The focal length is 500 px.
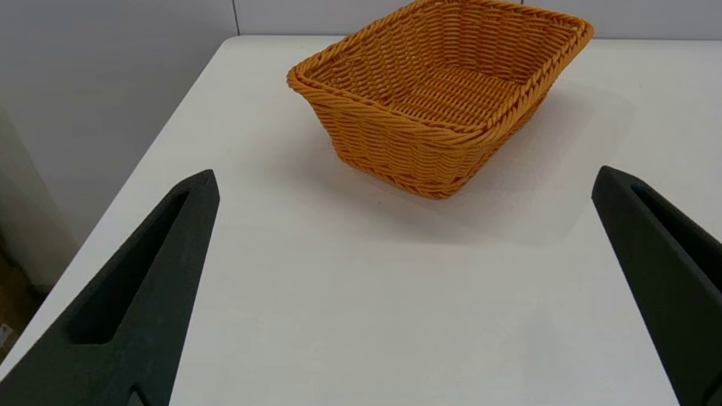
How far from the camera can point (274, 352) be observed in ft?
1.04

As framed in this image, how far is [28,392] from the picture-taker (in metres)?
0.07

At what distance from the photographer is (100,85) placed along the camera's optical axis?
78.8 cm

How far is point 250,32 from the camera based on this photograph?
28.29 inches

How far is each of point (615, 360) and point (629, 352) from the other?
0.01m

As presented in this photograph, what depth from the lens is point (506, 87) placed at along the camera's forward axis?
58.6 cm

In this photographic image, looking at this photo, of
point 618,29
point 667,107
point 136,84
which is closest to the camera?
point 667,107

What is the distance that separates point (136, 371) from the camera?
0.08m

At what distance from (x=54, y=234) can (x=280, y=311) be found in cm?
90.8

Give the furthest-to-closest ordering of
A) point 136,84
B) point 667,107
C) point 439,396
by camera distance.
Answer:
1. point 136,84
2. point 667,107
3. point 439,396

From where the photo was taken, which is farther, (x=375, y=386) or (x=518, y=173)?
(x=518, y=173)

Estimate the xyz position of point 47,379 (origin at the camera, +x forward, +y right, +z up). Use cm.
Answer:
(6.8, -4.2, -2.4)

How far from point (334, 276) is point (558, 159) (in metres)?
0.26

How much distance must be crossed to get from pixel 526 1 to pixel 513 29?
0.16 meters

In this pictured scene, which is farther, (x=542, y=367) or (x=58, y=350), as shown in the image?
(x=542, y=367)

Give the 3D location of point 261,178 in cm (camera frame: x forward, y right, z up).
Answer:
(45.9, -9.0, 2.2)

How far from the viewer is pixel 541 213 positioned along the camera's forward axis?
1.378 feet

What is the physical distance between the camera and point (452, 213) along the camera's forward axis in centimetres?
42.0

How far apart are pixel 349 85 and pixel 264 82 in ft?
0.48

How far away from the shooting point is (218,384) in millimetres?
301

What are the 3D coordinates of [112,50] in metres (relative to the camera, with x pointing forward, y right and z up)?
(0.747, -0.366, 0.224)

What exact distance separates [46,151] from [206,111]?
0.51m

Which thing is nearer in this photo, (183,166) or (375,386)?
(375,386)
